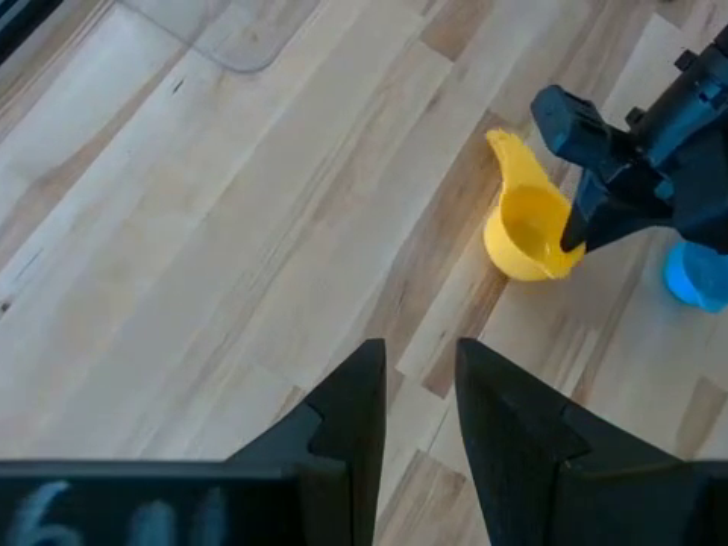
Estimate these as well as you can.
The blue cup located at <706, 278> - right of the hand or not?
yep

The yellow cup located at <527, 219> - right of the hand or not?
yep

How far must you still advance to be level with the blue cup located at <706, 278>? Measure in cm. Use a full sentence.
The approach depth from the fingertips to the blue cup located at <706, 278> is about 28.6cm.

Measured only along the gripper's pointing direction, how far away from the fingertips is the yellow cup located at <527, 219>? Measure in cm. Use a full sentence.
Looking down the gripper's axis, the fingertips are behind the yellow cup located at <527, 219> by 27.2cm.

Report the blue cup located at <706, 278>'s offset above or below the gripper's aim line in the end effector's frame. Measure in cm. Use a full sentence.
The TCP, moving up or down in the gripper frame to center on the blue cup located at <706, 278>, needs to go 8.4cm down.

